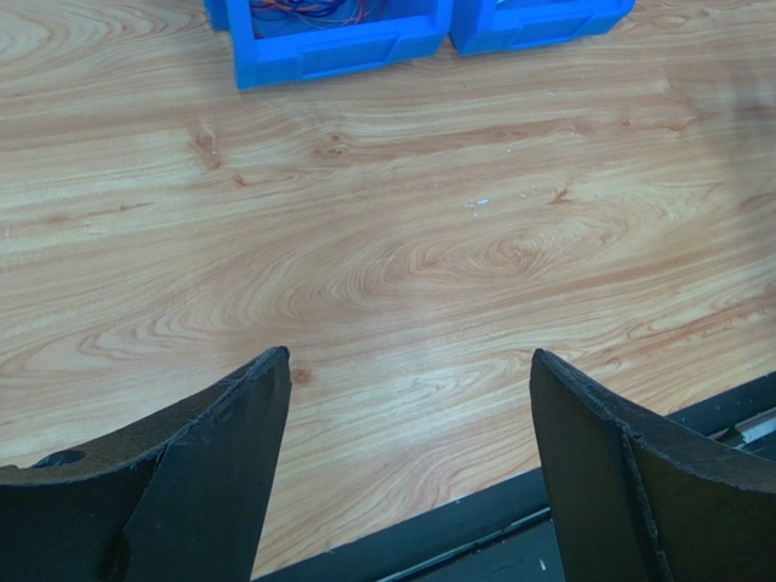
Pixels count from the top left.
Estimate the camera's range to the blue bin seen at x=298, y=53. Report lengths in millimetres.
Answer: 336
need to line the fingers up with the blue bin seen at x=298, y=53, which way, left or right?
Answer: left
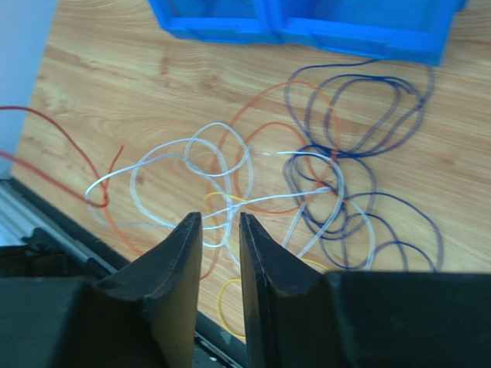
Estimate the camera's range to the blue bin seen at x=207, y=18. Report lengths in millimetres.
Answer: 373
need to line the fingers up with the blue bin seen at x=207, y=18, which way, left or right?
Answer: left
